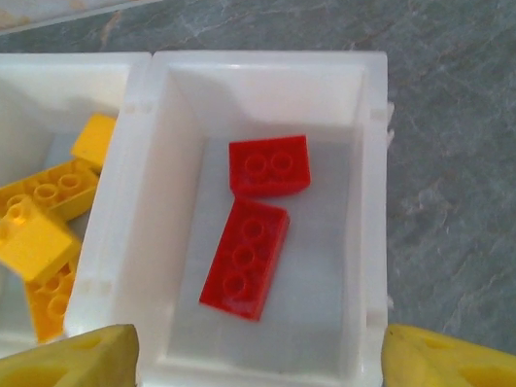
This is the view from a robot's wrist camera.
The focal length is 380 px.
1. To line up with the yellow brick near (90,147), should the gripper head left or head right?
Left
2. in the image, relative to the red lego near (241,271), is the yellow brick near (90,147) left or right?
Left
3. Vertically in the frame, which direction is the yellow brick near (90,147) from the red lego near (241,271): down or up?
Up
